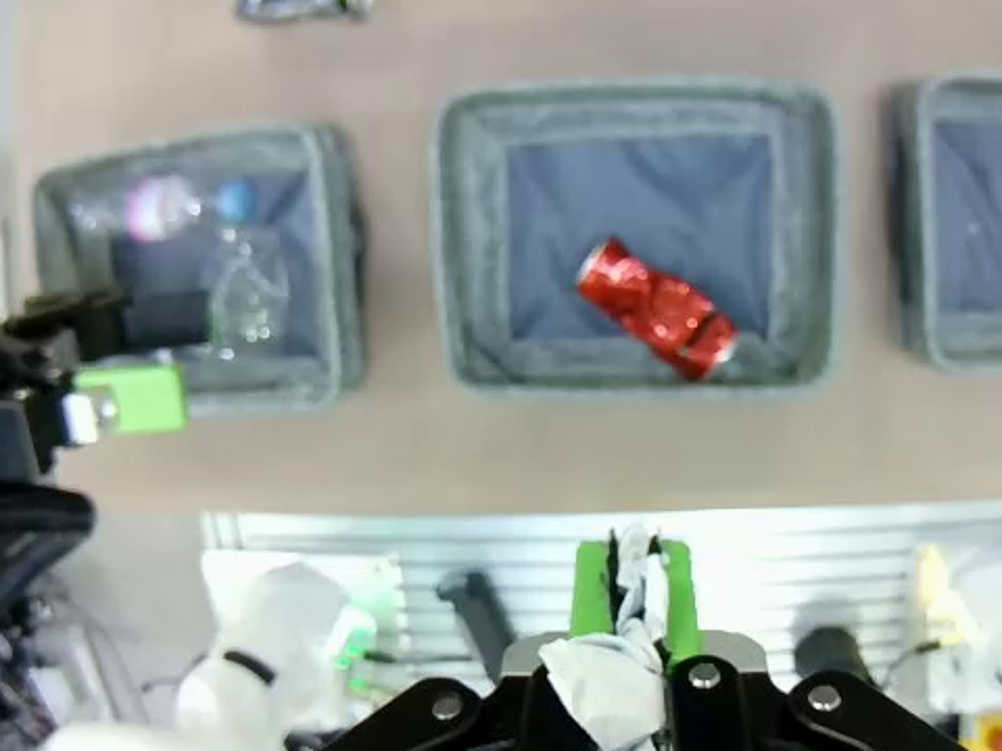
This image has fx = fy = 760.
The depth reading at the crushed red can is 55 cm.
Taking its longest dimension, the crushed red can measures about 13 cm.
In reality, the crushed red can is 6 cm wide.
